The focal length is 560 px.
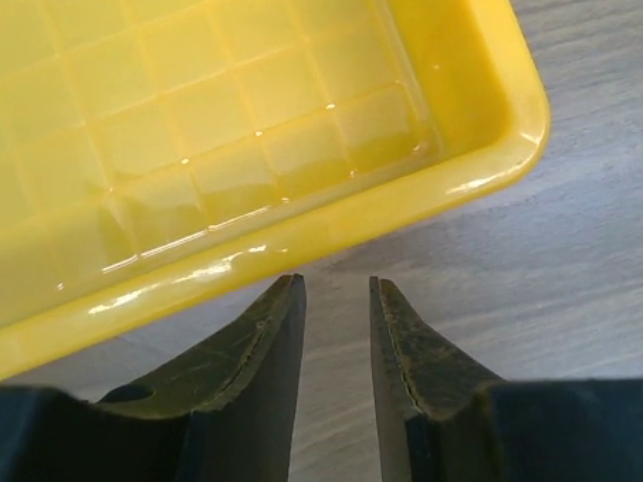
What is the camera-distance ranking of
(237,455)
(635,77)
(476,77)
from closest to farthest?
(237,455), (476,77), (635,77)

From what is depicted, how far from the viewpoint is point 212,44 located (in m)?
0.200

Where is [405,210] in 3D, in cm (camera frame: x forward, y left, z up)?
(13.9, -2.1, 0.8)

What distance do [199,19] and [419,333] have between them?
15.2 cm

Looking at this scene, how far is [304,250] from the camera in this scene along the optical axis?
0.139 metres

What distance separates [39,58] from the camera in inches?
7.92

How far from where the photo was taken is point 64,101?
20.1 cm

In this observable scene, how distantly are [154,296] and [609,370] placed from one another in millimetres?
163

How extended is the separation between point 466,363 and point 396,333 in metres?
0.017

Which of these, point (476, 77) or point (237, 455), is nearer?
point (237, 455)

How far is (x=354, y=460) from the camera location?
0.662ft

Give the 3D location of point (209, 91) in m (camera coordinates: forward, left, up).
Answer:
(0.200, 0.040, 0.054)

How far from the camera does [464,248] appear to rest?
0.200 metres

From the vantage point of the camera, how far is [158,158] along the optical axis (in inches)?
7.91

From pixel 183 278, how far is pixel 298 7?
0.373ft

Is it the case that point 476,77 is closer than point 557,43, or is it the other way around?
point 476,77

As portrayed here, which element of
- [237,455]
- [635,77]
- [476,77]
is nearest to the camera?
[237,455]

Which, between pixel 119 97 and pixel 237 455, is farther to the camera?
pixel 119 97

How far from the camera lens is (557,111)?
19.9cm

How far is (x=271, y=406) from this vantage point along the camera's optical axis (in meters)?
0.103

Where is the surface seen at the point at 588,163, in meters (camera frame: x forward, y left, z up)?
(0.199, -0.099, 0.029)

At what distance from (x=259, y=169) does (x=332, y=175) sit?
0.087ft

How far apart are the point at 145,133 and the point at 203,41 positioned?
1.54 inches
